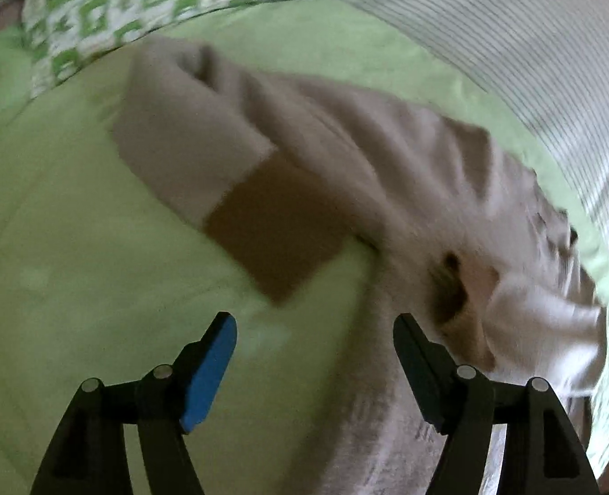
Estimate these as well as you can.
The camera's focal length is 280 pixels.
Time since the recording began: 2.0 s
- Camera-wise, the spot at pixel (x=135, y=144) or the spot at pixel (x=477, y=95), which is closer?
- The spot at pixel (x=135, y=144) is nearer.
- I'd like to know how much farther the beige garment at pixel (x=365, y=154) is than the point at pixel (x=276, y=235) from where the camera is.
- About 0.037 meters further away.
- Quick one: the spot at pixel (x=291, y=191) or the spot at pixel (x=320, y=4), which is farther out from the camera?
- The spot at pixel (x=320, y=4) lies farther out.
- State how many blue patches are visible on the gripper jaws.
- There is one blue patch visible.
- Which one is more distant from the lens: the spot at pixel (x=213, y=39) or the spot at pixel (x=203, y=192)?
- The farther one is the spot at pixel (x=213, y=39).
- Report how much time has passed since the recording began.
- 2.0 s
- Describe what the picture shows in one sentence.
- A brownish-beige garment with a darker brown patch lies on a light green cover, with black gripper jaws in the foreground.
